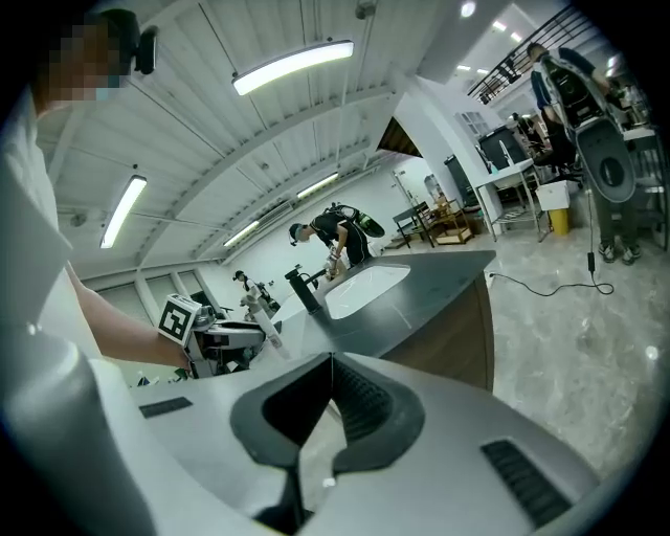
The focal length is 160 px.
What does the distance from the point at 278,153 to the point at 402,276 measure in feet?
9.889

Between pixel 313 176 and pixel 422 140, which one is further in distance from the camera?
pixel 313 176

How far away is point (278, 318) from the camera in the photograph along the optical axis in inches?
66.55

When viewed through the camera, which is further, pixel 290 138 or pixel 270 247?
pixel 270 247

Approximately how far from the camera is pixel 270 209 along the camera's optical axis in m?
3.969

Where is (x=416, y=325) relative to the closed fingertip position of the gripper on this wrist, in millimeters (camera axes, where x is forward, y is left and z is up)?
(127, -136, -31)

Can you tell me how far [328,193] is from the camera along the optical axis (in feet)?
13.108

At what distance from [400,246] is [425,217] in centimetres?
127.4

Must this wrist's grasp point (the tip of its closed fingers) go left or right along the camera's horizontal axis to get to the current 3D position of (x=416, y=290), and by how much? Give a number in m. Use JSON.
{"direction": "right", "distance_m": 0.186}

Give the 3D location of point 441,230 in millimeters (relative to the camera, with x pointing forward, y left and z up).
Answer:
(2592, -1965, 791)

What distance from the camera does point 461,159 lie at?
1516 mm

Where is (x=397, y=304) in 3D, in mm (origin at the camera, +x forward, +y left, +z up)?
(325, -132, -67)

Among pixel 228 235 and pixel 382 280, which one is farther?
pixel 228 235

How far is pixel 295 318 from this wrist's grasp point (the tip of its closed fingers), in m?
1.556

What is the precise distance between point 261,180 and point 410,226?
3513mm

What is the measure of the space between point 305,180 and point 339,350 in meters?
3.884

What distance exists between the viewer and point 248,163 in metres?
2.077

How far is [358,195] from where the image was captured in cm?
407.7

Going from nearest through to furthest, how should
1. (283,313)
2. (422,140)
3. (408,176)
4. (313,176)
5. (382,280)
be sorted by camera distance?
(382,280)
(283,313)
(422,140)
(313,176)
(408,176)

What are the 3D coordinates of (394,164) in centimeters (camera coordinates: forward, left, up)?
(395.9, -170.0, 317.7)

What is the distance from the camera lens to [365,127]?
2.621 meters

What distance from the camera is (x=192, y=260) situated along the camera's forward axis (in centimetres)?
320.1

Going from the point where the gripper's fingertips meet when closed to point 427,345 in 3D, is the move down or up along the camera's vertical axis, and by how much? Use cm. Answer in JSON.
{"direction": "down", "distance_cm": 10.2}

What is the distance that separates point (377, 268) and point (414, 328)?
0.523m

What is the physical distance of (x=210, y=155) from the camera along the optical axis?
4.803 ft

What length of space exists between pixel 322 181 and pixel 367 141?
4.945 feet

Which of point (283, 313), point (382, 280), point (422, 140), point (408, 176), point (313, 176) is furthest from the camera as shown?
point (408, 176)
